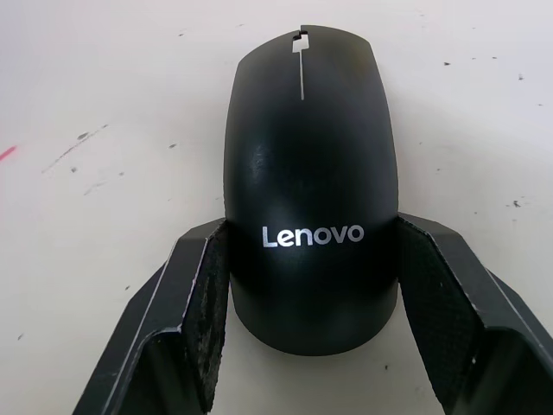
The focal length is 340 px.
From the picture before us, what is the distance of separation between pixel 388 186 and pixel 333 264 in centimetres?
2.7

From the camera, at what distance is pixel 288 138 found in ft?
0.303

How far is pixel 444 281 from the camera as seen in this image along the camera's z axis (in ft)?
0.213

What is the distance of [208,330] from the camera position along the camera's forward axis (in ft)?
0.227

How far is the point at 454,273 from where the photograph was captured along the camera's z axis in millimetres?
63

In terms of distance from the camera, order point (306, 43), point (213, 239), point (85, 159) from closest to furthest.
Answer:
point (213, 239) → point (306, 43) → point (85, 159)

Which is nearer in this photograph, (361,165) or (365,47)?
(361,165)

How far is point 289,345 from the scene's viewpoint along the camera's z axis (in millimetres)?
90

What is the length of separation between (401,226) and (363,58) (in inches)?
2.35

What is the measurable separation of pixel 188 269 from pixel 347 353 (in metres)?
0.060

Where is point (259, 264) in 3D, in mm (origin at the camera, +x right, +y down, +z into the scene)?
(-5, 15, 88)

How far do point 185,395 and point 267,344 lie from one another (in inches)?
1.54

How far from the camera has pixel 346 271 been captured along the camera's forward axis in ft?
0.281

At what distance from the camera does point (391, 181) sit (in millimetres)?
96

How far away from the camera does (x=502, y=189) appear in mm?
117

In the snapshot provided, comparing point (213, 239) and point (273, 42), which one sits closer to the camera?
point (213, 239)

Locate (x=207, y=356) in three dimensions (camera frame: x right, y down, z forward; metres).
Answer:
(-0.014, 0.030, 0.068)

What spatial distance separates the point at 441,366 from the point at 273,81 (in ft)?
0.278

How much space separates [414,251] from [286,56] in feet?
0.229

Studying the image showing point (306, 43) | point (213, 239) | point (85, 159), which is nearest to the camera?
point (213, 239)

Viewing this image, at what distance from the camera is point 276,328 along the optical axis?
0.090 m

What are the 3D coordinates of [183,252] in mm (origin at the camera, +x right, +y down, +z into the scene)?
(-20, 10, 71)

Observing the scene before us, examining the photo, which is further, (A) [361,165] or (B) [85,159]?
(B) [85,159]
